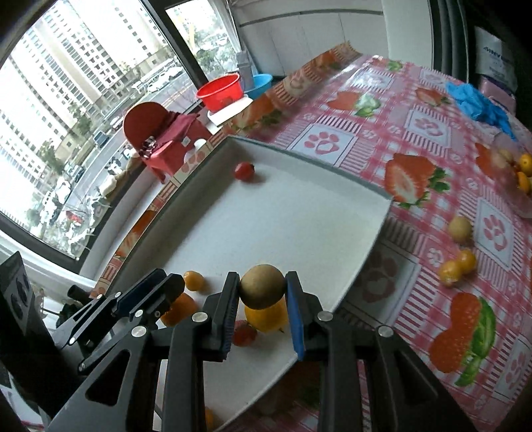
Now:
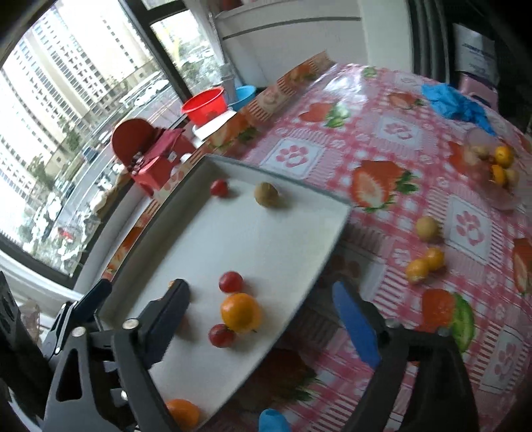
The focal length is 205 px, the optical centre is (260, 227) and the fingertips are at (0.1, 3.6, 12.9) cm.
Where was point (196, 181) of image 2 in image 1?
[216, 164]
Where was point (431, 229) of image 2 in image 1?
[465, 231]
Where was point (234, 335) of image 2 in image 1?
[255, 333]
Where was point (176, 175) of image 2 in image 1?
[194, 157]
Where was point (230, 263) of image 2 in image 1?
[256, 254]
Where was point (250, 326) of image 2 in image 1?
[277, 325]
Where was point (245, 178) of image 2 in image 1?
[273, 162]
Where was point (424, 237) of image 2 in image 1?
[457, 238]
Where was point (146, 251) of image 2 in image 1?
[157, 238]
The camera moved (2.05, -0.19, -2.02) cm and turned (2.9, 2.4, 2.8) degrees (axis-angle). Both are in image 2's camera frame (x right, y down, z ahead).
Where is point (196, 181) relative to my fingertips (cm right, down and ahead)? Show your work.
Match in image 1: (216, 164)
Lens distortion: too large to triangulate
Estimated depth ≈ 27.2 cm
Right of the camera ≈ -9.1 cm
Down from the camera ≈ -6.4 cm
From the fingertips = (right, down, depth) - fingertips = (-9.1, -6.4, 27.2) - (0.1, 3.6, 12.9) = (-9.2, -10.0, 14.3) cm
If I closed now, would that point be between the fingertips? no
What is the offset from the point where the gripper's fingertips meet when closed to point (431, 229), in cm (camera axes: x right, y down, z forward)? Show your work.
Match in image 1: (465, 231)
Lens distortion: too large to triangulate
Estimated depth ≈ 14.4 cm
Right of the camera ≈ 16.2 cm
Down from the camera ≈ 0.2 cm
From the fingertips = (right, down, depth) - fingertips = (16.2, 0.2, 14.4) - (0.1, 3.6, 12.9) = (16.1, -3.4, 1.5) cm
If I closed now, would that point be between the fingertips? no
